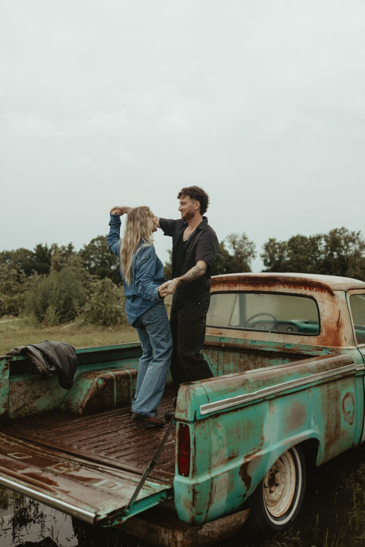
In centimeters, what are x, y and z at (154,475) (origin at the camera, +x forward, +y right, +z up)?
(256, -16, -113)

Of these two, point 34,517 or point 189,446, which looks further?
point 34,517

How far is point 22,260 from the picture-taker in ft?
201

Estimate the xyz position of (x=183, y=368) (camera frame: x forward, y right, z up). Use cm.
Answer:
(385, 0, -80)

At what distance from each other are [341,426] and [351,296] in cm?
114

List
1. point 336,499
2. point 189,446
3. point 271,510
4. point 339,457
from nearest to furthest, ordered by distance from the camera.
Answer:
point 189,446
point 271,510
point 336,499
point 339,457

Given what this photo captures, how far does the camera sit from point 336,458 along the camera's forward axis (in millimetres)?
4176

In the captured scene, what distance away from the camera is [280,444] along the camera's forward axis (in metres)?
2.64

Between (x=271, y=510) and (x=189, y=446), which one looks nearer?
(x=189, y=446)

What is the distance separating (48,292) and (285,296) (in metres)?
14.0

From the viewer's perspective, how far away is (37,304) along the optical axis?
16.4m

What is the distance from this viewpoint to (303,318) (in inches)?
156

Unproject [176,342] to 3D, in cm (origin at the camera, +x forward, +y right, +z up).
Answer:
(395, -6, -60)

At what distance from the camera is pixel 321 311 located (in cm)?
377

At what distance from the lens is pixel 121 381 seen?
4184 millimetres

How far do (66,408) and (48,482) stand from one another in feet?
5.15

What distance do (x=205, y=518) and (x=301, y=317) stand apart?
2181 millimetres

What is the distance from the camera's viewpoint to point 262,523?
8.64 feet

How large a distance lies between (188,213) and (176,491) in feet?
7.53

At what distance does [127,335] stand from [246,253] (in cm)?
6737

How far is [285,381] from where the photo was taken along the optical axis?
9.02 ft

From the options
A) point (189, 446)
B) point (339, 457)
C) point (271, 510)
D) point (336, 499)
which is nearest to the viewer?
point (189, 446)

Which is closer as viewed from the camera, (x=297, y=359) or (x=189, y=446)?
(x=189, y=446)
